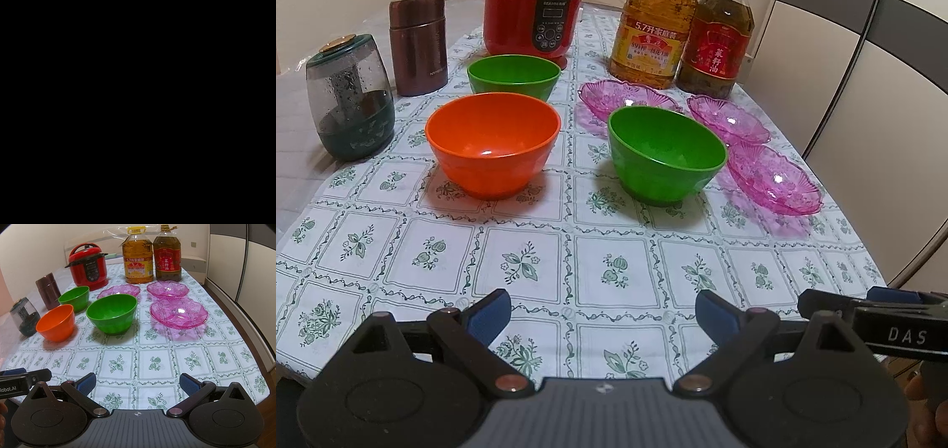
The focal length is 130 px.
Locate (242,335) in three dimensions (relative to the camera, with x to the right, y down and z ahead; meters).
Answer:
(1.069, -0.063, 0.972)

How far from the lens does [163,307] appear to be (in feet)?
1.366

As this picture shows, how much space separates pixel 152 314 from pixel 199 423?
12.92 inches

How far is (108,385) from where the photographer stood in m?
0.248

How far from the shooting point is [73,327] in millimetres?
386

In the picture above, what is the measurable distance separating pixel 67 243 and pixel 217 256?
229.6cm

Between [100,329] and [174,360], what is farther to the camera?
[100,329]

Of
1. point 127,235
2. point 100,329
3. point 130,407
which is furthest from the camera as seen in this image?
point 127,235

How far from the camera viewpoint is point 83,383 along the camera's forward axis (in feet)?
0.326

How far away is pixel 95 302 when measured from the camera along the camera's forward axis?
1.235ft

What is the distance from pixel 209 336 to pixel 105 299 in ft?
1.105

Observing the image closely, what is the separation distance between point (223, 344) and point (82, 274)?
2.305ft

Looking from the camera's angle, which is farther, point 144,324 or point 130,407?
point 144,324

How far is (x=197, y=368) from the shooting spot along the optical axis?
0.260 meters

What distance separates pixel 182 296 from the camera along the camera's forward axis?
42.5cm

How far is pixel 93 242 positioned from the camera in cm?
143.0

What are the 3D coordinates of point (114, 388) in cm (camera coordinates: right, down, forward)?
(-4.5, 9.3, 24.5)

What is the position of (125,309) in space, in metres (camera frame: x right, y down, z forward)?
(-0.038, -0.101, 0.397)

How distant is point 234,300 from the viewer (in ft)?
3.843

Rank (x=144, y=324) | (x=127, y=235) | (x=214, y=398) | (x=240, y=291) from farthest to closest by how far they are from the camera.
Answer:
1. (x=127, y=235)
2. (x=240, y=291)
3. (x=144, y=324)
4. (x=214, y=398)

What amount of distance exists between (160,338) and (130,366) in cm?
11.4

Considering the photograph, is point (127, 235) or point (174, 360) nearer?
point (174, 360)

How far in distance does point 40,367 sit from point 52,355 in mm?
56
